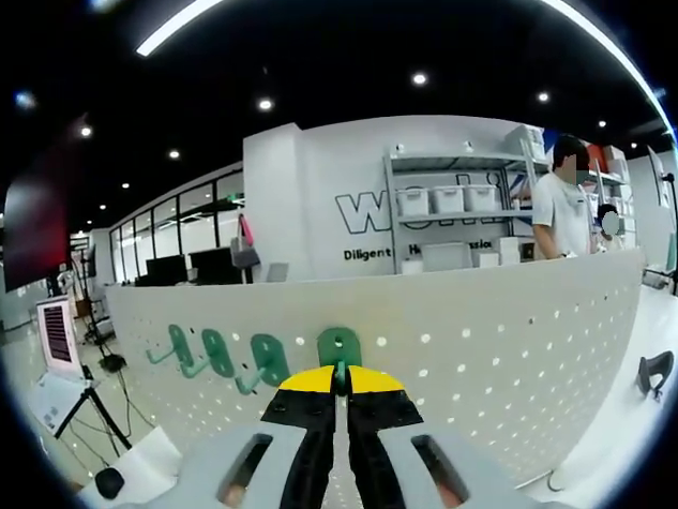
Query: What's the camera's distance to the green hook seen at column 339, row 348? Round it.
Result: 12 cm
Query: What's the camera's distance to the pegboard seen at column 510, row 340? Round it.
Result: 11 cm
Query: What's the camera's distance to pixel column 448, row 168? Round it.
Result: 212 cm
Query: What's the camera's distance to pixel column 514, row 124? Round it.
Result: 198 cm
